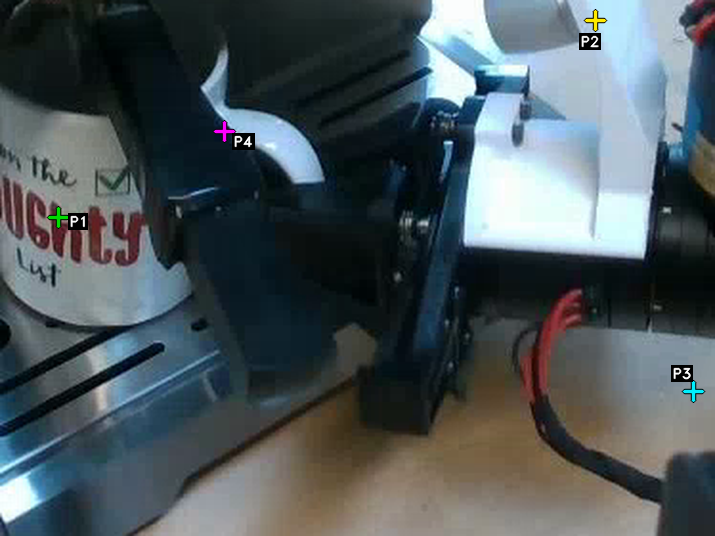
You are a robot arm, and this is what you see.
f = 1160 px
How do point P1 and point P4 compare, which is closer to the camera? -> Point P4.
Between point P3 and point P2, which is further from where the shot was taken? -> Point P3.
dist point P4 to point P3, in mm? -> 290 mm.
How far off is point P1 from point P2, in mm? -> 171 mm.
